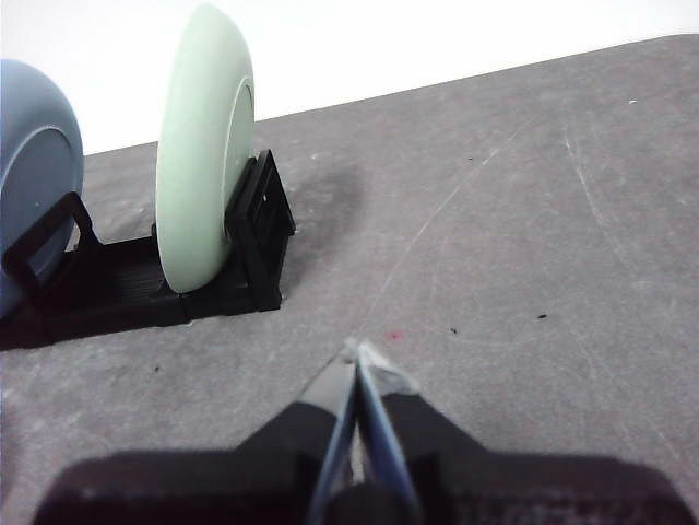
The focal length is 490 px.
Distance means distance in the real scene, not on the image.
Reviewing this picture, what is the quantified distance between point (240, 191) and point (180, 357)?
0.120m

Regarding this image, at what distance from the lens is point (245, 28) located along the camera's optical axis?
2.298 ft

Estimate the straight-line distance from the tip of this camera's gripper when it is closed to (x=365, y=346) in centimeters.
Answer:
17.7

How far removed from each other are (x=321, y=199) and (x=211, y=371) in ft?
0.746

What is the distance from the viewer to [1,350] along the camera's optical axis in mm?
382

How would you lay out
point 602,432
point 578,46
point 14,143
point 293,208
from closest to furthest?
1. point 602,432
2. point 14,143
3. point 293,208
4. point 578,46

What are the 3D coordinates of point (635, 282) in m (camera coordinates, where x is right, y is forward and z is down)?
(0.171, 0.305, 0.013)

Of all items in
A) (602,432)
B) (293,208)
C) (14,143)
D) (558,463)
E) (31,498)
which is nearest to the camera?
(558,463)

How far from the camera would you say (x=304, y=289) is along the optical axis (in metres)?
0.372

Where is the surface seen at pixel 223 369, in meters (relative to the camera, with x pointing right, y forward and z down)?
(-0.087, 0.317, 0.070)

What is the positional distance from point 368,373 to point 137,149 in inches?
30.16

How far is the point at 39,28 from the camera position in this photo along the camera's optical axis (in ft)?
2.288

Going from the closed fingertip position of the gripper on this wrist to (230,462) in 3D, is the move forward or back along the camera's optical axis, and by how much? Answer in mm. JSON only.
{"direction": "back", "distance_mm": 78}

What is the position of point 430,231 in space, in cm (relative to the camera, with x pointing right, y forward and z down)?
(5.9, 40.2, -2.4)

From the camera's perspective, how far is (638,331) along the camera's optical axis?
0.273 metres

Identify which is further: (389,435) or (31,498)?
(31,498)

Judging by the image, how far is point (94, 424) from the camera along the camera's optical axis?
0.978 feet

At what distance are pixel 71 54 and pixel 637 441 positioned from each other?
82.6 cm

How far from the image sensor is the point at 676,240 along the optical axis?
1.082 feet

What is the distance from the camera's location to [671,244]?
327 mm

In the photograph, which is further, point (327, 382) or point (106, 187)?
point (106, 187)

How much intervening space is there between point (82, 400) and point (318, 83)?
56.6 cm

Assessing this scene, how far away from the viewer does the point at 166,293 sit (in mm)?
362

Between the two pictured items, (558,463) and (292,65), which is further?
(292,65)

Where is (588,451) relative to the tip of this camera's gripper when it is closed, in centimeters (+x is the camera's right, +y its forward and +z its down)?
(10.4, 8.9, 6.0)

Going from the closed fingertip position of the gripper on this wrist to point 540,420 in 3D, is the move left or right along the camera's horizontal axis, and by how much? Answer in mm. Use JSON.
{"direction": "right", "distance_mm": 89}

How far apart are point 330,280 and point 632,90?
0.428m
